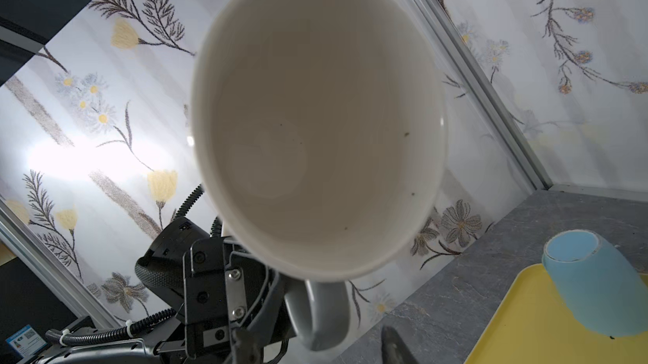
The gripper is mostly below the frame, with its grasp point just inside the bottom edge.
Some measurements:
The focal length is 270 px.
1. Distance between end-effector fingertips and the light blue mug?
That's about 0.410 m.
